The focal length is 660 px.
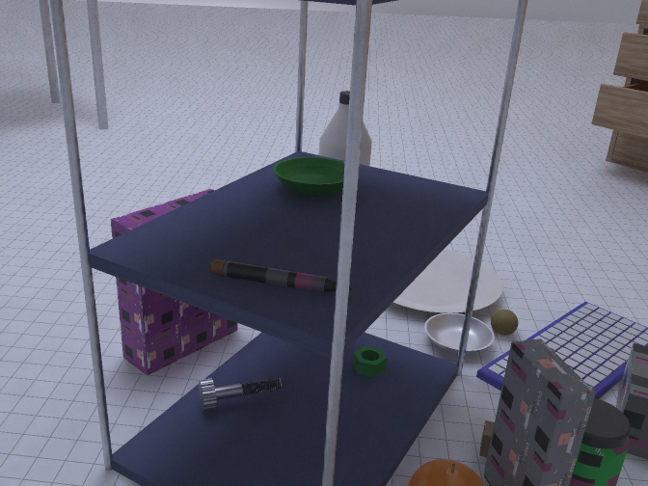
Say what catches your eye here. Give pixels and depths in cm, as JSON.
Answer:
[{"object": "ball", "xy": [504, 322], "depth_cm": 99.7}, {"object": "bowl", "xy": [310, 175], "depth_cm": 81.2}, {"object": "bolt", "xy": [230, 391], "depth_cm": 79.5}]

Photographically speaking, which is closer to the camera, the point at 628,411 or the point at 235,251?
the point at 235,251

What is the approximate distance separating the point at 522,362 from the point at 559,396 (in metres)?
0.061

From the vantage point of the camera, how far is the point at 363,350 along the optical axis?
89.8cm

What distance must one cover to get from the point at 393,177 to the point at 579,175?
1.064 metres

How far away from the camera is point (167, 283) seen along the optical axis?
0.564m

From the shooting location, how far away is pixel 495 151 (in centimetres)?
78.2

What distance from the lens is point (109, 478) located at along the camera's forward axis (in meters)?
0.707

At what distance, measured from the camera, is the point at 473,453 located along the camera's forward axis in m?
0.783

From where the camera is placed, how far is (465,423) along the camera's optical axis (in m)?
0.830

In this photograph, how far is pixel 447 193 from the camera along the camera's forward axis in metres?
0.797

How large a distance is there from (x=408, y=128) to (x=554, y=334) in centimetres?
117.5

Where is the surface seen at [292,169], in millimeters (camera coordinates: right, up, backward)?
(-39, 91, -806)

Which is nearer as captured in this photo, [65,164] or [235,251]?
[235,251]

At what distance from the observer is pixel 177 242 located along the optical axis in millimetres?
635

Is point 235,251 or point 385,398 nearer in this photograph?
point 235,251

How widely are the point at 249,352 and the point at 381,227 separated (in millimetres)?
320

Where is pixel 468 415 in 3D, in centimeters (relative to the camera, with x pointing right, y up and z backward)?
(18.2, -21.8, -84.5)
